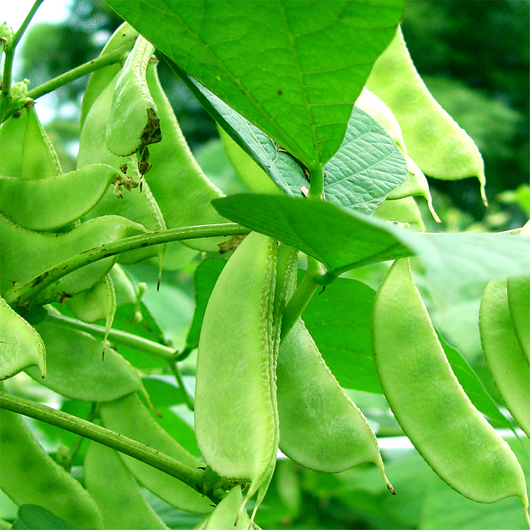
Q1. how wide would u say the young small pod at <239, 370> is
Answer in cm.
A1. Roughly 2.2 centimeters.

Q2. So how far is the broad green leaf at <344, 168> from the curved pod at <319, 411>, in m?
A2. Roughly 0.079 meters.

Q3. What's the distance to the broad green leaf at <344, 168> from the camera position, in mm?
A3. Roughly 345 millimeters.

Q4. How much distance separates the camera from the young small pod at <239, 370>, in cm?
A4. Roughly 30.3 centimeters.

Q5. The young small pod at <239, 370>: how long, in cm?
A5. Roughly 8.0 centimeters.

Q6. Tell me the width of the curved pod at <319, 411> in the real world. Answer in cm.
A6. Roughly 2.4 centimeters.

